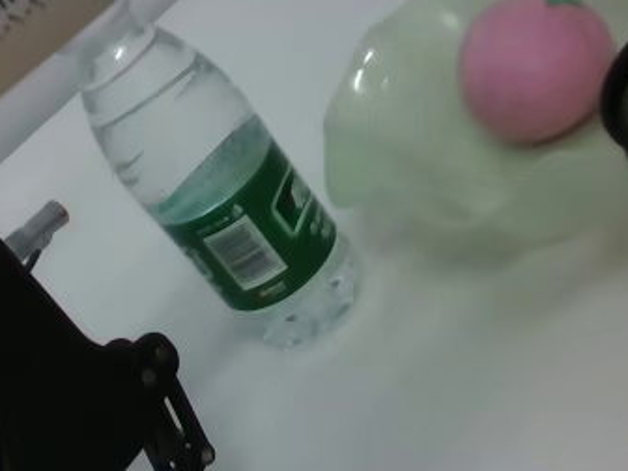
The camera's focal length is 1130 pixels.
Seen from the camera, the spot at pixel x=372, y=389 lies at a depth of 17 inches.
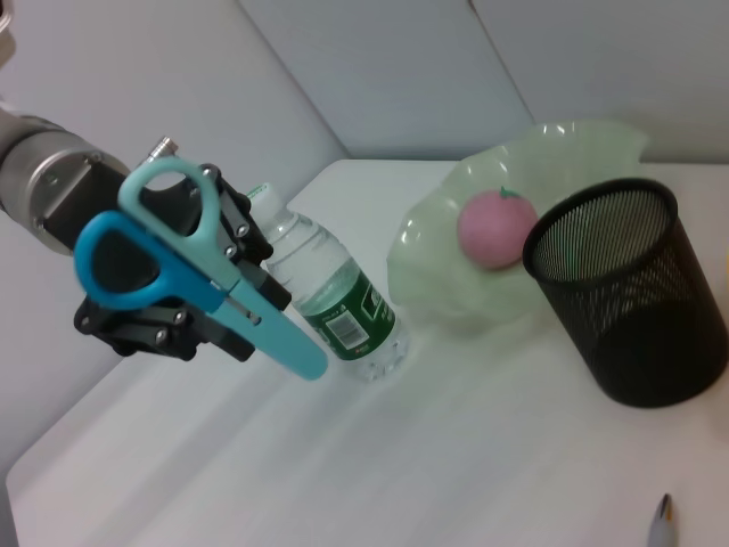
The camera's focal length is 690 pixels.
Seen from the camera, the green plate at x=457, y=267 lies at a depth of 23 inches.
